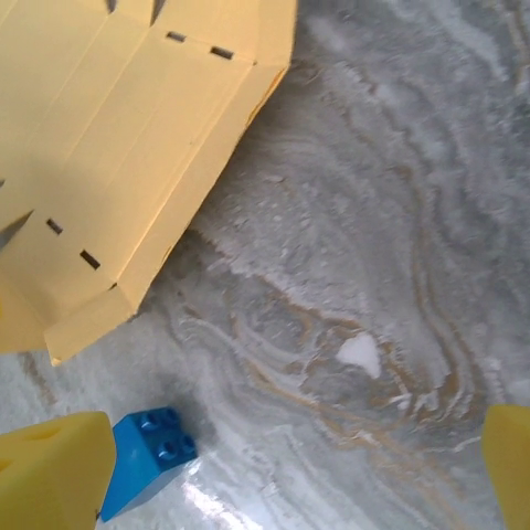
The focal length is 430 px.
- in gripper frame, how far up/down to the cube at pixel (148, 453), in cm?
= 8.6 down
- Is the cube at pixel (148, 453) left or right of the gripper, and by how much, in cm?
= 6.5 left
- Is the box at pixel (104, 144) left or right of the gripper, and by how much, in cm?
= 12.2 left
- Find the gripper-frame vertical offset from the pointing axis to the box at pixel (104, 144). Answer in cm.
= 2.5 up
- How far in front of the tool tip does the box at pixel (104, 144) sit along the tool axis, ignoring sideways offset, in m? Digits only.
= 0.215
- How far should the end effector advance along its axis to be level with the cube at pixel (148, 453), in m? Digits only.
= 0.068
